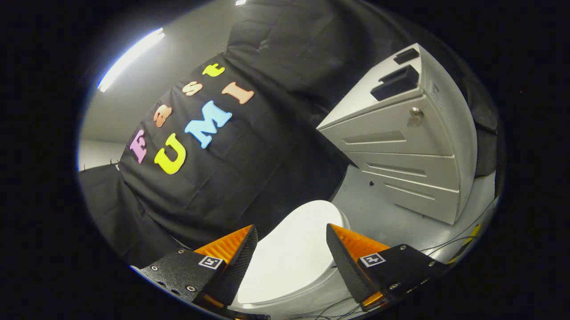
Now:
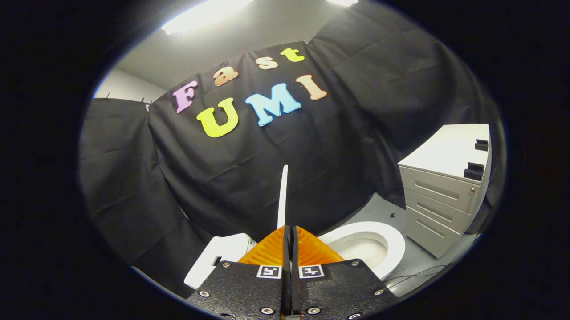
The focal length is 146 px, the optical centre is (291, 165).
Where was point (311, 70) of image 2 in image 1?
[234, 76]
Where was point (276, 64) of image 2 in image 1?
[200, 85]
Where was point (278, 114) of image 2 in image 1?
[214, 131]
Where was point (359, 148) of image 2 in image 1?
[307, 131]
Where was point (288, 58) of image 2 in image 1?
[210, 74]
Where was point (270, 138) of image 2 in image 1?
[217, 155]
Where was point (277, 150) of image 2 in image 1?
[226, 163]
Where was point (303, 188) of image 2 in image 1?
[267, 189]
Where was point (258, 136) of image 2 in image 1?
[206, 158]
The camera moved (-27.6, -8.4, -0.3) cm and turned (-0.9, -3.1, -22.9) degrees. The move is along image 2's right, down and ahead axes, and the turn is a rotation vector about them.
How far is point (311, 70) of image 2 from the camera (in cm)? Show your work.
In image 1: (234, 76)
Lens distortion: too large to triangulate
Depth by eye ≈ 105.7 cm
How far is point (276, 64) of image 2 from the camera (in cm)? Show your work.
In image 1: (200, 85)
Lens distortion: too large to triangulate
Depth by eye ≈ 100.3 cm
